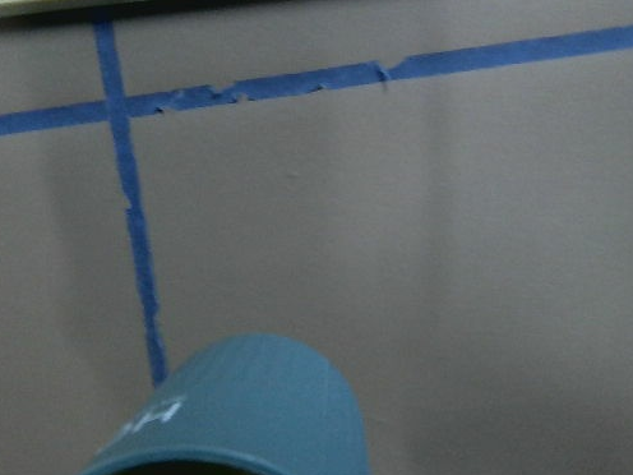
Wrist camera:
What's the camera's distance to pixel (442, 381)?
0.285m
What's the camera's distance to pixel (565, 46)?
0.260m
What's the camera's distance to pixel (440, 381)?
0.285m
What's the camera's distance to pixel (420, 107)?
0.269m
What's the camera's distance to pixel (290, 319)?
0.289m
